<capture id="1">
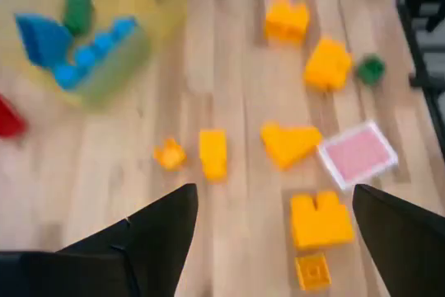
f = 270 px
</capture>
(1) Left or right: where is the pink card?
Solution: Right
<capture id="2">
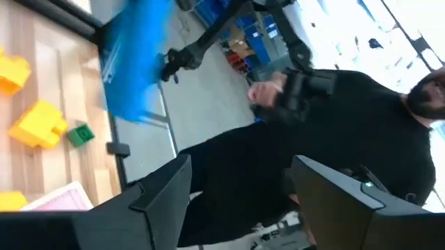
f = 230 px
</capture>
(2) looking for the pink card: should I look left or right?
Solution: Left
